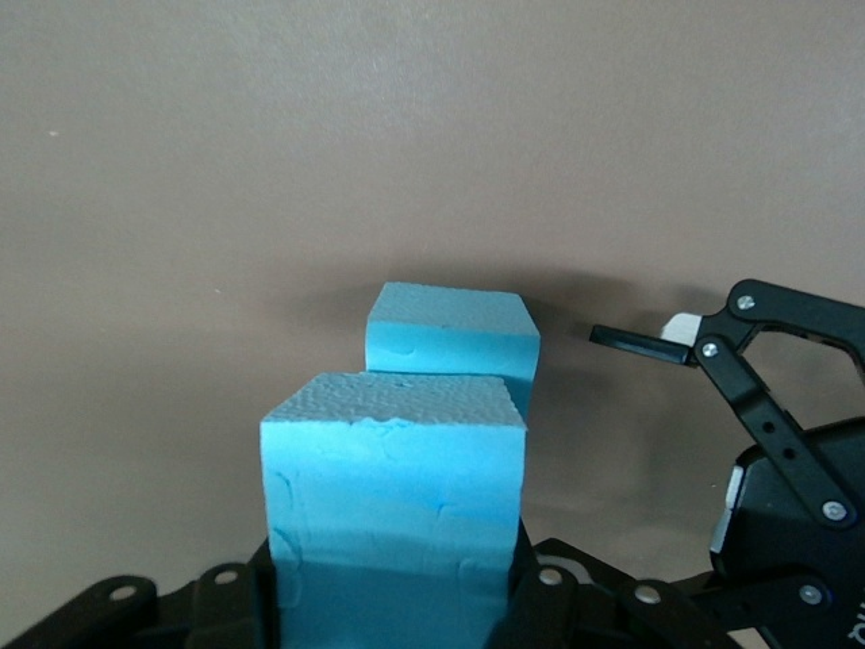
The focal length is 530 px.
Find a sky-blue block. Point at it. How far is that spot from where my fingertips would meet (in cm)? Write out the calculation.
Where the fingertips would meet: pixel (403, 528), depth ~ 16.4 cm
Sky-blue block: pixel (425, 330), depth ~ 16.0 cm
Ahead = object depth - fingertip depth = 16.0 - 16.4 = -0.4 cm
Right of the fingertips ~ 0.7 cm
Down from the fingertips ~ -6.2 cm
Straight-line distance = sqrt(ahead**2 + right**2 + down**2) = sqrt((-0.4)**2 + 0.7**2 + (-6.2)**2) = 6.3 cm
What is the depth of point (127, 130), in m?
0.21
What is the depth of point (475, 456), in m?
0.12
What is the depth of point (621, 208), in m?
0.22
